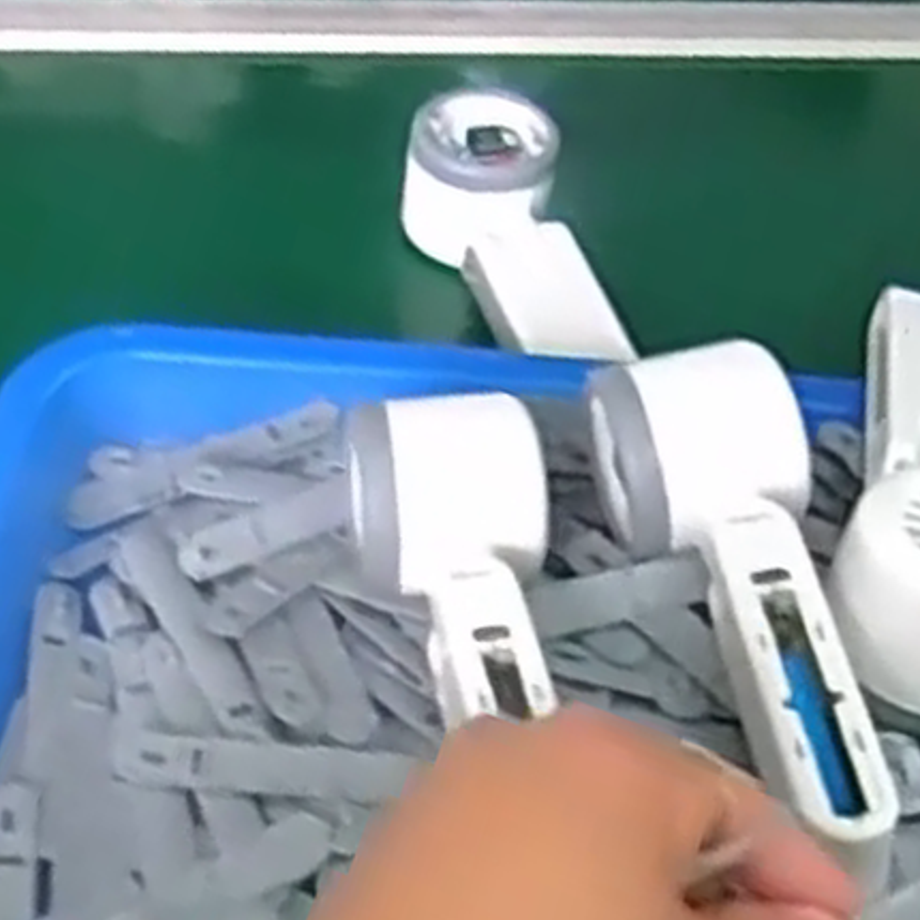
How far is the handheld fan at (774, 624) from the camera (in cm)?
44.5
